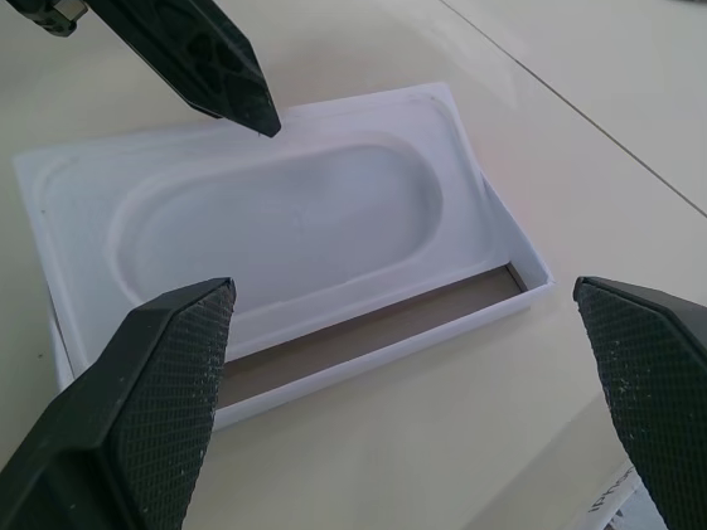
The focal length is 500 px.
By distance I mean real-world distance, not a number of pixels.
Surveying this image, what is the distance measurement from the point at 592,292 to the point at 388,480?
0.339ft

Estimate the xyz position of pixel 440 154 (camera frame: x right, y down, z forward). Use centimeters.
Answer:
(3.6, -4.6, 20.5)

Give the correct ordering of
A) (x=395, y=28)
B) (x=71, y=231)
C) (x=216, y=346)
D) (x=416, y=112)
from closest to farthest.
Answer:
(x=216, y=346) < (x=71, y=231) < (x=416, y=112) < (x=395, y=28)

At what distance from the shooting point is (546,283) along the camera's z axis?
193 mm

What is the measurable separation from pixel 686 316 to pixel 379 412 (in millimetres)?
118

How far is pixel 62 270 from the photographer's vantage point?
14.7 cm

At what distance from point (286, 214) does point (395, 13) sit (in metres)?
0.218

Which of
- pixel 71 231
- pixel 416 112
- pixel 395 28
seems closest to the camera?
pixel 71 231

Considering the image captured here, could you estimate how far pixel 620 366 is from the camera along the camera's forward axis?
0.083 metres

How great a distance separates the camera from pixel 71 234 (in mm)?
151

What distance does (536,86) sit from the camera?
298 mm

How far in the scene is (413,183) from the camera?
0.645 ft

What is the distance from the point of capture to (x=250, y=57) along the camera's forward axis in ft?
0.501

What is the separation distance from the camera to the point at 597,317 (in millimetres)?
93

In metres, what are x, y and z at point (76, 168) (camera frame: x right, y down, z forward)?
(-0.088, -0.031, 0.158)

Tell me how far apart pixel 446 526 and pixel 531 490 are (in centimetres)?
3.3

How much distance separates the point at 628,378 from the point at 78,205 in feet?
0.505

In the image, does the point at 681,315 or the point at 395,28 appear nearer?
the point at 681,315

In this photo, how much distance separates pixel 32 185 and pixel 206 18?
0.245ft

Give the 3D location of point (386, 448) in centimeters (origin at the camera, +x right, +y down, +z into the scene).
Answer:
(1.1, 6.3, 17.0)

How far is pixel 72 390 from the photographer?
0.062 m

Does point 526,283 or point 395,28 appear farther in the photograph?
point 395,28

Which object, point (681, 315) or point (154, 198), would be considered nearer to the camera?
point (681, 315)
